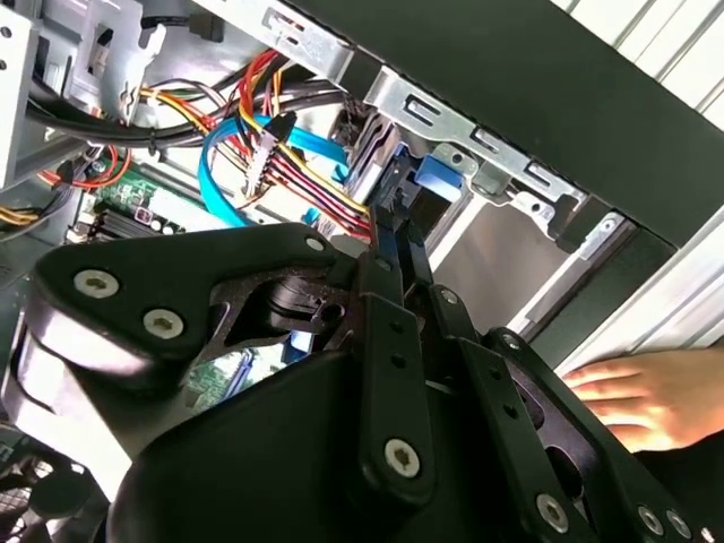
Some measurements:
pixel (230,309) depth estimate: 95 mm
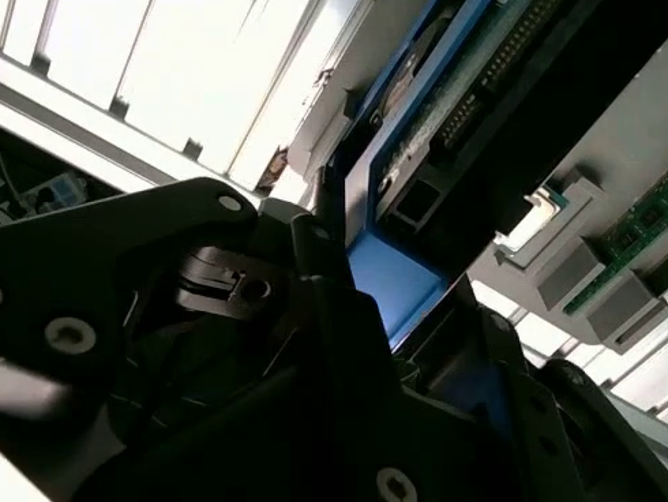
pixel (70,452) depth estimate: 63 mm
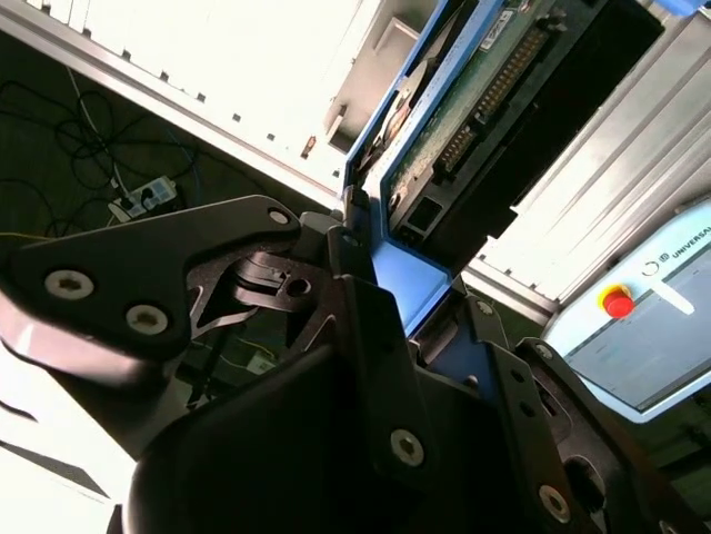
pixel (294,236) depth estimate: 111 mm
